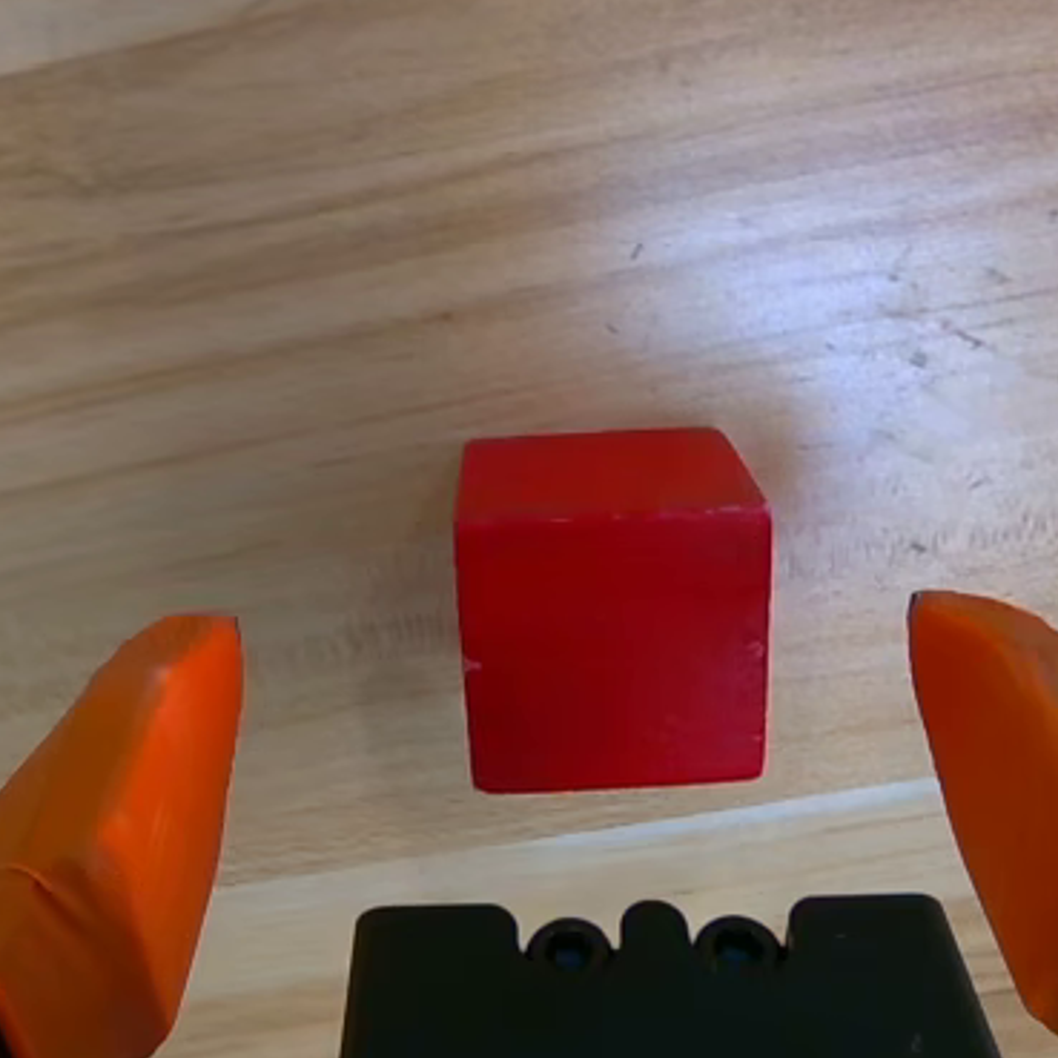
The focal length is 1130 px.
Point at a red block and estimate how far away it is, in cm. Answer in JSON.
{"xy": [609, 549], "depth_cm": 14.1}
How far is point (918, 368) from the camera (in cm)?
17.3
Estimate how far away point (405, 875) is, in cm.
20.8
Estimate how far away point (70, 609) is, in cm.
18.9
